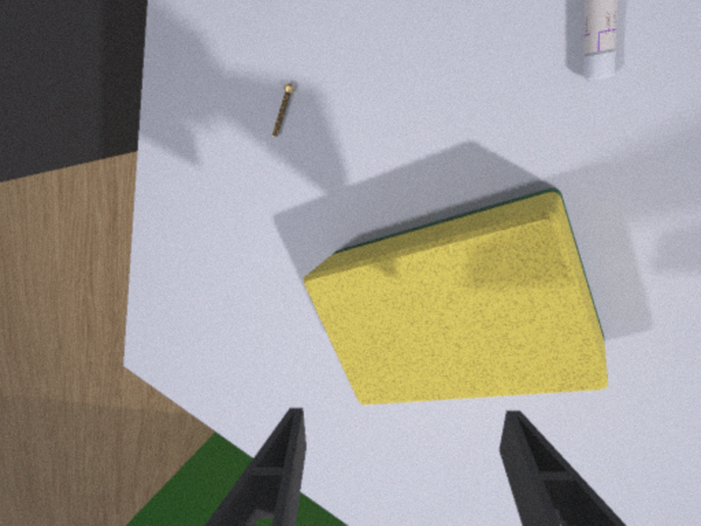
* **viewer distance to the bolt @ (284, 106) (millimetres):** 211
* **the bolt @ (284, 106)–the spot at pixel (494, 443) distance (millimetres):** 204
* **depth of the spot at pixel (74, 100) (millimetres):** 557
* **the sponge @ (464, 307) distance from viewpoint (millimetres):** 176
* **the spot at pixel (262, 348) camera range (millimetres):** 289
